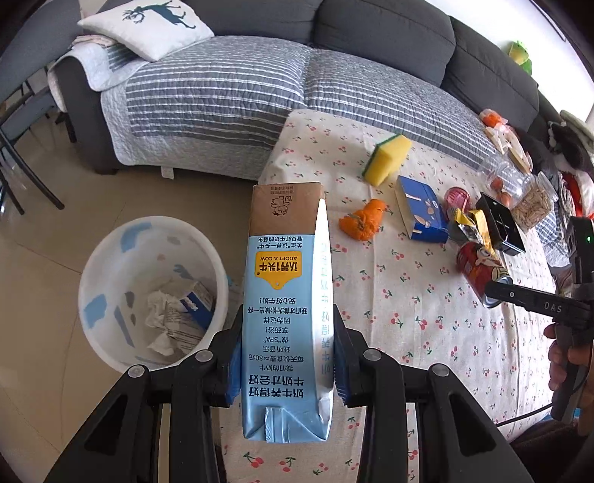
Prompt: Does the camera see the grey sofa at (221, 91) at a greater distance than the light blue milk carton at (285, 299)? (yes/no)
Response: yes

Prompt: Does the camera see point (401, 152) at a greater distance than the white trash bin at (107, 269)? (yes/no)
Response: yes

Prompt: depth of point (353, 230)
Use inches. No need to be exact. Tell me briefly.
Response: From where the picture was taken, point (353, 230) is about 10 in away.

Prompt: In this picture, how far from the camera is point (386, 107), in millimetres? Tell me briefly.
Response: Point (386, 107) has a depth from the camera of 431 mm.

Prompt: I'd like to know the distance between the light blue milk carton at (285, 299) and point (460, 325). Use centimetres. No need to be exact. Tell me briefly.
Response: Going straight from the light blue milk carton at (285, 299) to point (460, 325) covers 27 cm.

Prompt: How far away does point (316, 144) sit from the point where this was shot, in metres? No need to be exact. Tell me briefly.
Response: The camera is separated from point (316, 144) by 0.36 m.

